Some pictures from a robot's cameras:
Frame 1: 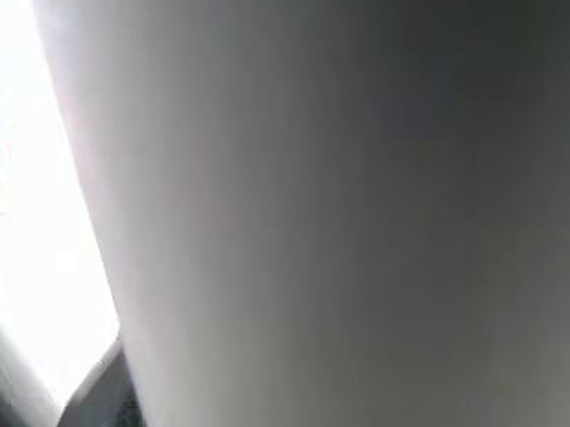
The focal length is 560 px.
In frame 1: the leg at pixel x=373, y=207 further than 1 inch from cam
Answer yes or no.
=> Yes.
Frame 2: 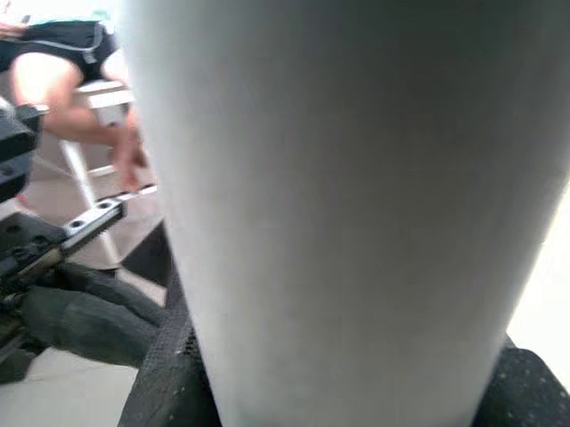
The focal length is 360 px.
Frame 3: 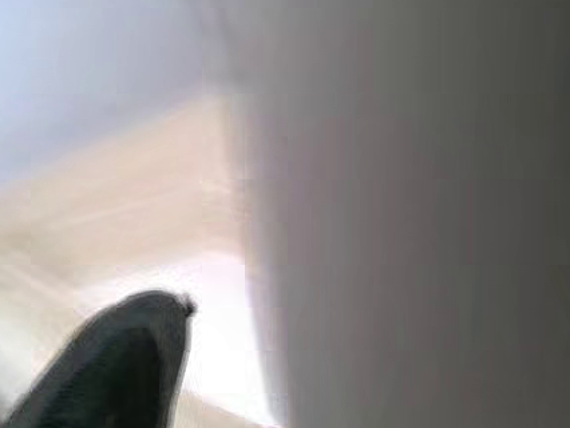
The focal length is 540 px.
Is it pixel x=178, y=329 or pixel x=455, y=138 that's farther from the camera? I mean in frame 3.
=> Pixel x=178, y=329.
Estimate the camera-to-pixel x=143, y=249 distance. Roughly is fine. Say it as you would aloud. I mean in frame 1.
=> Two inches.
